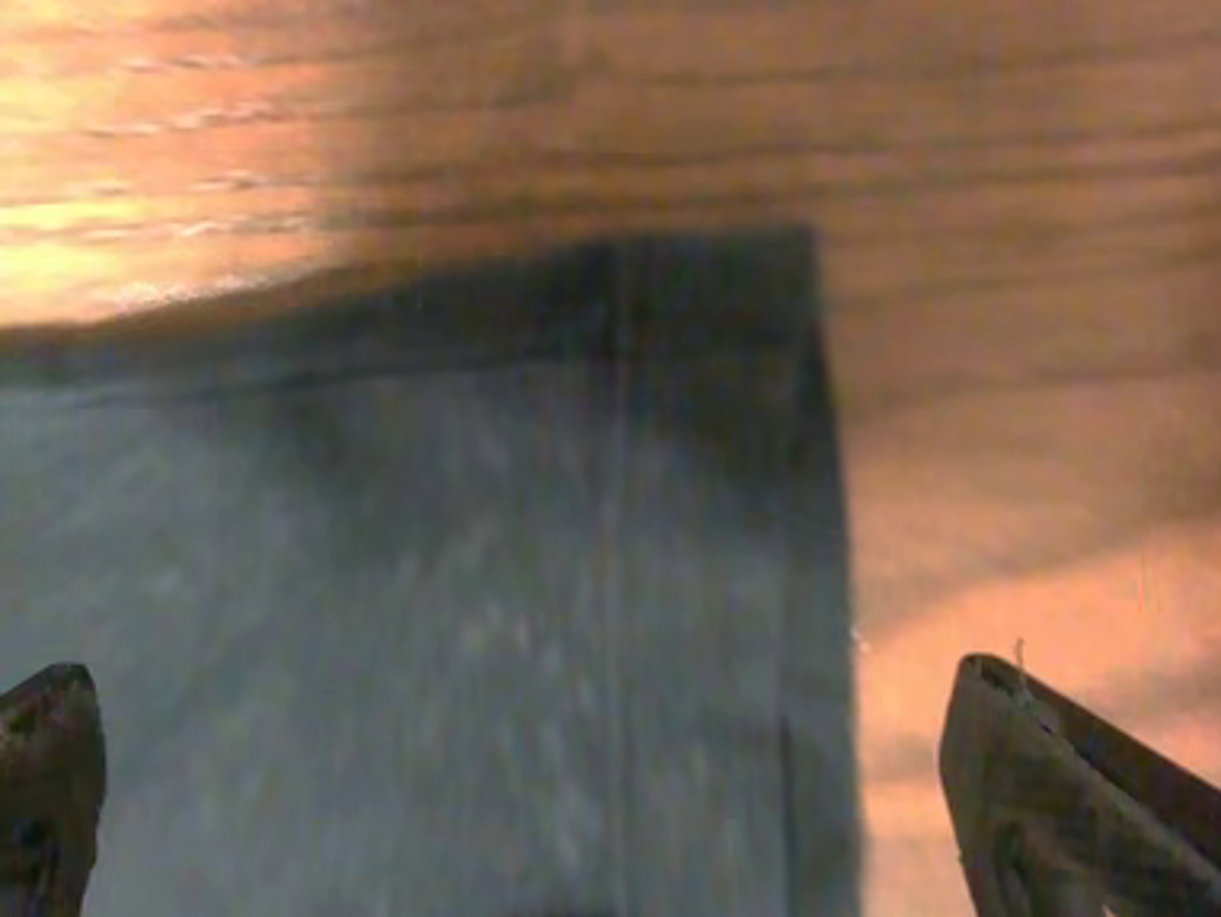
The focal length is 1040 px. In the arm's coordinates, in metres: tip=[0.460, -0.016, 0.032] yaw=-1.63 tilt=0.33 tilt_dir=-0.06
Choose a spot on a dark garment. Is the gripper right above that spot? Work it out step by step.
Dark garment: pixel (413, 531)
Where the gripper would land: (515, 598)
Gap right in the image ≈ -0.014 m
Gap up in the image ≈ 0.009 m
Image right, in the arm's axes = (cos(yaw), sin(yaw)) = (cos(-1.63), sin(-1.63)) = (-0.059, -0.998)
Image up, in the arm's axes = (-sin(yaw), cos(yaw)) = (0.998, -0.059)
Move = gap right × image right + gap up × image up = -0.014 × (-0.059, -0.998) + 0.009 × (0.998, -0.059) = (0.010, 0.013) m
New position = tip + move = (0.460, -0.016) + (0.010, 0.013) = (0.470, -0.003) m
Distance to move = √(0.010² + 0.013²) = 0.016 m
Lined up (within 0.02 m)? 0.016 < 0.02, so yes
